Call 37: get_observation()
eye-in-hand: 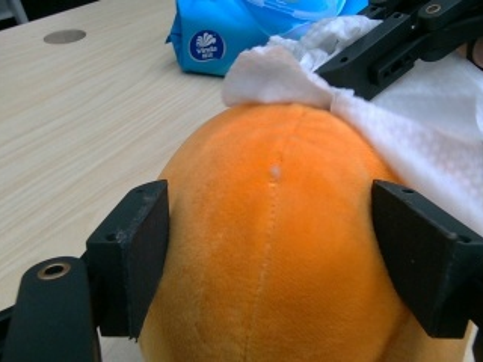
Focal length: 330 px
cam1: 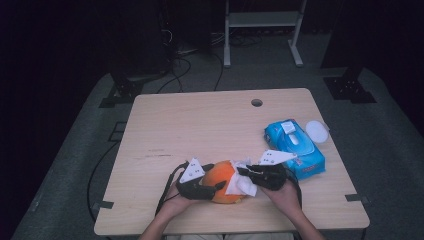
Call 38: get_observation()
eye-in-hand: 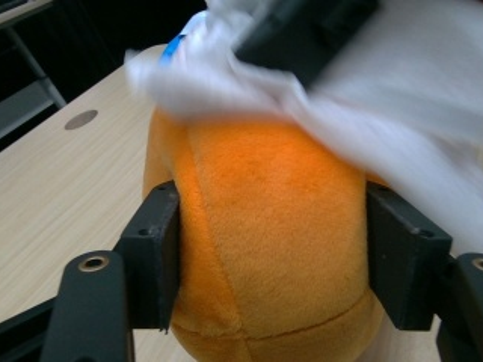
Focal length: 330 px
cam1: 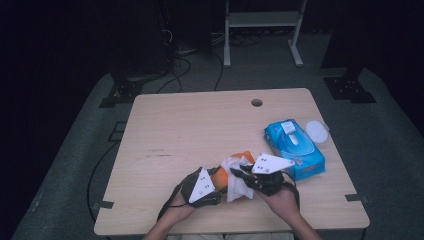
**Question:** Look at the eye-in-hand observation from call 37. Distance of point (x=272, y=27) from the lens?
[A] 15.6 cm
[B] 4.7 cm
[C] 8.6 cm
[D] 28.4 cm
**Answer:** [D] 28.4 cm

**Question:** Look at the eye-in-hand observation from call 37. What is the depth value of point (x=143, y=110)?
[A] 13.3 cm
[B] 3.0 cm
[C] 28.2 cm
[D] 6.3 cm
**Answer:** [C] 28.2 cm

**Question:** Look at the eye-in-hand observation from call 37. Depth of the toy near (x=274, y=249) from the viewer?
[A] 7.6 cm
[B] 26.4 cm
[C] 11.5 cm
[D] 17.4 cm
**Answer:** [A] 7.6 cm

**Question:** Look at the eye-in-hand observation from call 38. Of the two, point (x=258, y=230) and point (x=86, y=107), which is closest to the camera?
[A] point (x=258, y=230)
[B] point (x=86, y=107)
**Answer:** [A] point (x=258, y=230)

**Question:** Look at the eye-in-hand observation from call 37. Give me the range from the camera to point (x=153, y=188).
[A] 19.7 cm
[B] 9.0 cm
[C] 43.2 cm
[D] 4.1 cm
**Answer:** [B] 9.0 cm

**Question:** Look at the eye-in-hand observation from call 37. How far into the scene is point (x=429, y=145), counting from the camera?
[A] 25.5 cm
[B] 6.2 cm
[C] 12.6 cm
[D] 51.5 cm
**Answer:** [C] 12.6 cm

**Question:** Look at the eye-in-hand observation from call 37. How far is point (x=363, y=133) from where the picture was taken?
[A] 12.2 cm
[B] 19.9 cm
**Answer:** [A] 12.2 cm

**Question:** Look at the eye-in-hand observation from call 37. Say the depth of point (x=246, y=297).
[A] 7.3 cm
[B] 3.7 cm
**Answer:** [A] 7.3 cm

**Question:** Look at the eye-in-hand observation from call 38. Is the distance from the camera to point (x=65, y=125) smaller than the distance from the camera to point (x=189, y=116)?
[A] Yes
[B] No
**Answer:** [B] No

